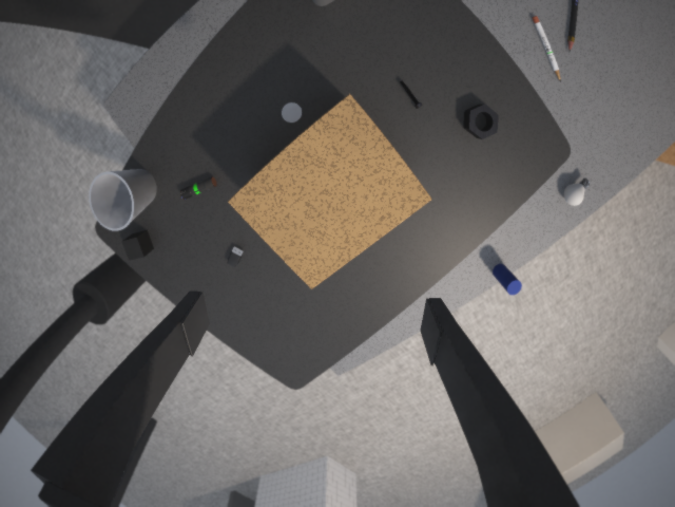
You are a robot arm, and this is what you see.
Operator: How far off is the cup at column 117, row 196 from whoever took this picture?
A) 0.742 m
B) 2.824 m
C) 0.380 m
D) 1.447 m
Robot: C) 0.380 m
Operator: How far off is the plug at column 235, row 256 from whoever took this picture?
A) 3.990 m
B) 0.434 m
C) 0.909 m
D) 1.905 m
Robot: B) 0.434 m
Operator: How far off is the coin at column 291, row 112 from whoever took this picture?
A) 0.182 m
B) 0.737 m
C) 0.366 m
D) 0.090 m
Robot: C) 0.366 m
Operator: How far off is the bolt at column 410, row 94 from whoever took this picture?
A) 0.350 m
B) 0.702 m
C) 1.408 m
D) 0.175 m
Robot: A) 0.350 m
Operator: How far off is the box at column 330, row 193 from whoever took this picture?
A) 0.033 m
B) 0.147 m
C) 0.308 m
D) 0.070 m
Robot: C) 0.308 m
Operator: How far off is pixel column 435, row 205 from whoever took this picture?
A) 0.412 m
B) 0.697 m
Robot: A) 0.412 m
